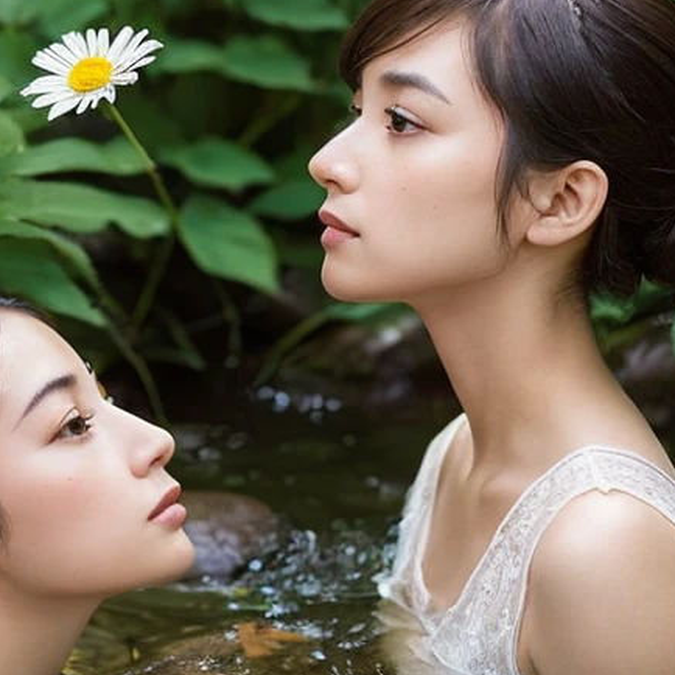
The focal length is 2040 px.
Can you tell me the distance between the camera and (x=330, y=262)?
305 cm

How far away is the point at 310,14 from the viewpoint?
4526 millimetres

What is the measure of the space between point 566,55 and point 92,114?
2225 millimetres

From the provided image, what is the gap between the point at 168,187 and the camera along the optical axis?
15.6 ft

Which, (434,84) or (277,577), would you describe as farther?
(277,577)

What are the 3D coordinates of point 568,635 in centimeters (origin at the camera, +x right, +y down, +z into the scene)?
(33, 42, 290)

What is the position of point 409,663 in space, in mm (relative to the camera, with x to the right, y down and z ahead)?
(116, 521, 3263)

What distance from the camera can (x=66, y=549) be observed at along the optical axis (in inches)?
113

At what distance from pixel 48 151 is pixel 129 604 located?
0.90 m

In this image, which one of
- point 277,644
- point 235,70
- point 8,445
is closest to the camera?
point 8,445

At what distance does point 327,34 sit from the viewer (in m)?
4.81

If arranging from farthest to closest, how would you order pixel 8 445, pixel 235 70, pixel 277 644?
1. pixel 235 70
2. pixel 277 644
3. pixel 8 445

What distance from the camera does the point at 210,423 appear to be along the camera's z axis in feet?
15.0

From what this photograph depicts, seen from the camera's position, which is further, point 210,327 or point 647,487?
point 210,327

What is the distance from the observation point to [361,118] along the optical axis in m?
3.09

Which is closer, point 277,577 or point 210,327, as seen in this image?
point 277,577

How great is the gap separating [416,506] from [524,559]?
0.60m

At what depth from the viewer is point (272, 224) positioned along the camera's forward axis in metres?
4.92

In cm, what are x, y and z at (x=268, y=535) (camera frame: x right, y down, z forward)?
(-13, 38, 393)

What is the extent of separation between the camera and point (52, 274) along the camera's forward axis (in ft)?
12.8

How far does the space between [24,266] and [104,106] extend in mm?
723

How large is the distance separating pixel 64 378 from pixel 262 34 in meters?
2.03

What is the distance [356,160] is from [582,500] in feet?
1.97
